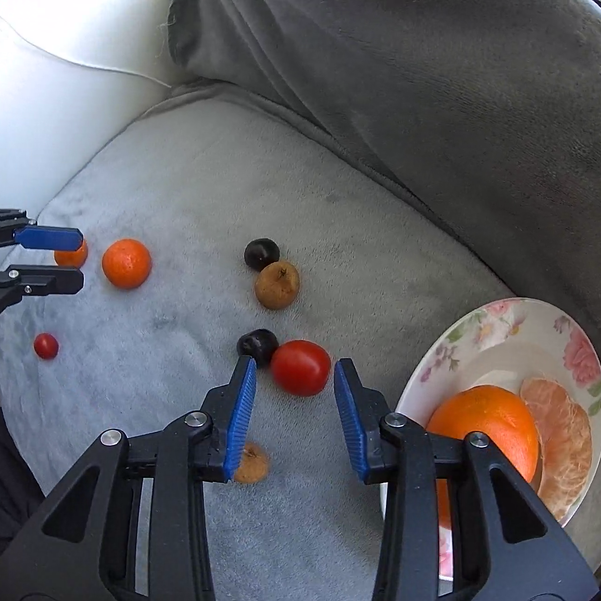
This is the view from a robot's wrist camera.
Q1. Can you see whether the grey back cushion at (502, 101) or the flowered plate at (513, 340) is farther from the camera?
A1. The flowered plate.

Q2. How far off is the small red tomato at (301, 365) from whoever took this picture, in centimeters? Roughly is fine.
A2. The depth is 14 cm.

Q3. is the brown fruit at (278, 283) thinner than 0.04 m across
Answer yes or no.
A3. yes

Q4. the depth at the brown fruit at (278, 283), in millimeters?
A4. About 166 mm from the camera.

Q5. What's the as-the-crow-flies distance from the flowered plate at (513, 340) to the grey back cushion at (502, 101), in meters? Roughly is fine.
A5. About 0.13 m apart.

